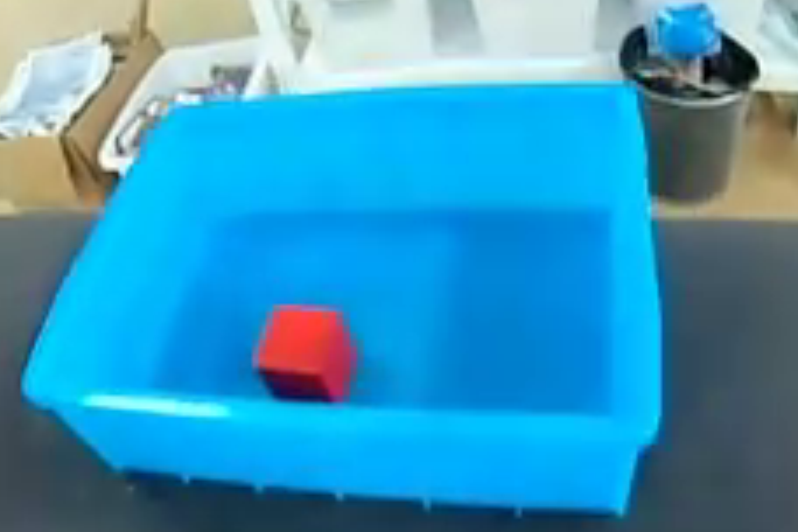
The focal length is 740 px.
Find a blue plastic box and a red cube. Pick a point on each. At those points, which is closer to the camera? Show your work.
Blue plastic box: at (474, 229), depth ~ 35.0 cm
Red cube: at (302, 348), depth ~ 28.5 cm
Compare the depths: 28.5 < 35.0
Closer: red cube
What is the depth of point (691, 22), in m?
1.173
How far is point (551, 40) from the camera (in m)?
1.363
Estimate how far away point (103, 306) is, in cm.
29.5
